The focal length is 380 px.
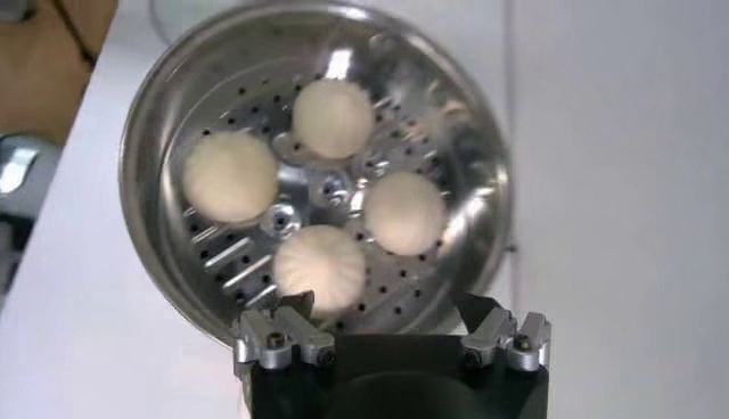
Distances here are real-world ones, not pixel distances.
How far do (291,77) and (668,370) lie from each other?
662mm

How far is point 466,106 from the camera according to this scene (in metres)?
0.342

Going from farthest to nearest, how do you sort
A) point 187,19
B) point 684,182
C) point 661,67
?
1. point 661,67
2. point 684,182
3. point 187,19

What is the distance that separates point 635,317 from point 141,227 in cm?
65.6

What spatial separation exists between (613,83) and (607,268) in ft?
1.187

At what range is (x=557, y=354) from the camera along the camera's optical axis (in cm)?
51.9

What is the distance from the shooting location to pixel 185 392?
1.329 ft

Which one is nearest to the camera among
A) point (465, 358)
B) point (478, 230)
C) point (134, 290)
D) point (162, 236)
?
point (465, 358)

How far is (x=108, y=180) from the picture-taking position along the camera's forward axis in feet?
1.468

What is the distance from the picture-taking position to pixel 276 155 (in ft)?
1.147

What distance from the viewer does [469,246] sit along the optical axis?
1.108 ft

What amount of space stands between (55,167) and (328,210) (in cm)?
90.4

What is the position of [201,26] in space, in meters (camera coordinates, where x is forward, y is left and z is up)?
(0.283, 0.127, 0.141)

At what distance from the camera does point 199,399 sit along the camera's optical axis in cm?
40.7

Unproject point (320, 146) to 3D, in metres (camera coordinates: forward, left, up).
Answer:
(0.341, 0.043, 0.061)

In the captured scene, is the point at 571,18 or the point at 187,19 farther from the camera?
the point at 571,18

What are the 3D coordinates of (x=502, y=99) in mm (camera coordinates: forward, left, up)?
(636, -227, 193)

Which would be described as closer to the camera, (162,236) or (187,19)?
(162,236)

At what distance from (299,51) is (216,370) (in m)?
0.351

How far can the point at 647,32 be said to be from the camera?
0.775 meters

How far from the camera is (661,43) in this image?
0.775 meters

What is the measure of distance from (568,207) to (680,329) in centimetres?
25.3

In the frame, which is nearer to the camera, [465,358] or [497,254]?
[465,358]
